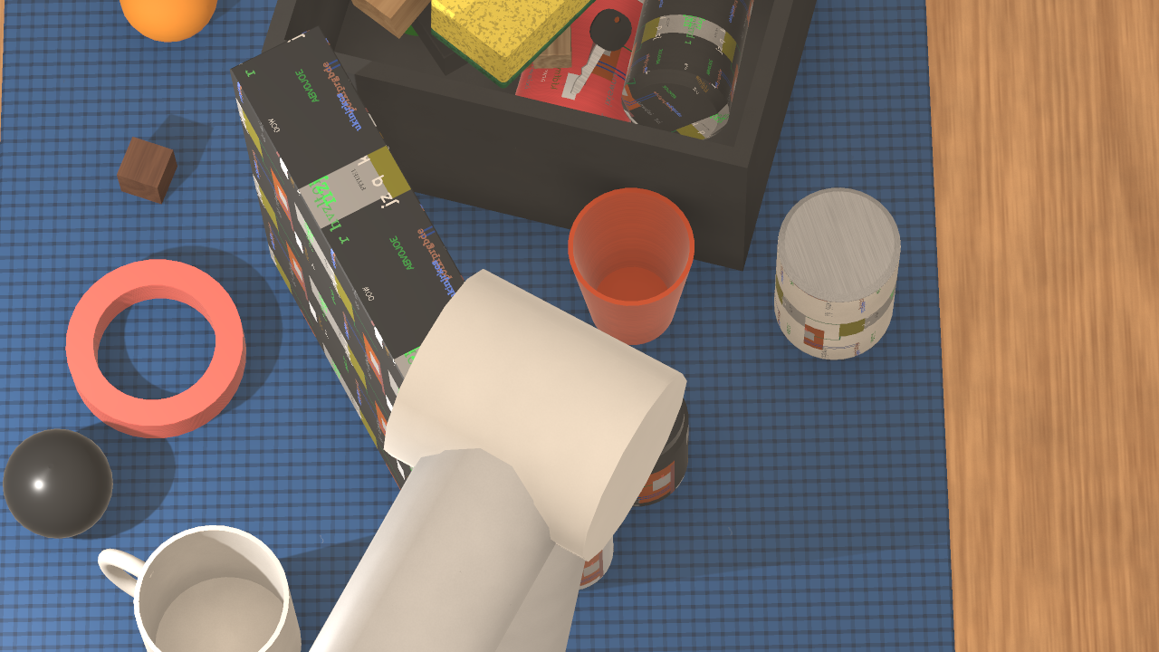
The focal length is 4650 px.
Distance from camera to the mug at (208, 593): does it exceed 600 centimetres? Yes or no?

No.

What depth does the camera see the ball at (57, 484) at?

Around 280 centimetres.

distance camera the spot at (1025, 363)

Around 373 centimetres.

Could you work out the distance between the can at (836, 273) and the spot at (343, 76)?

Around 34 centimetres.

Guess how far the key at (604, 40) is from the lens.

Around 287 centimetres.

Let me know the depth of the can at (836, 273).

Around 279 centimetres.

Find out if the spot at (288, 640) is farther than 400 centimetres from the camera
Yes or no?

No.

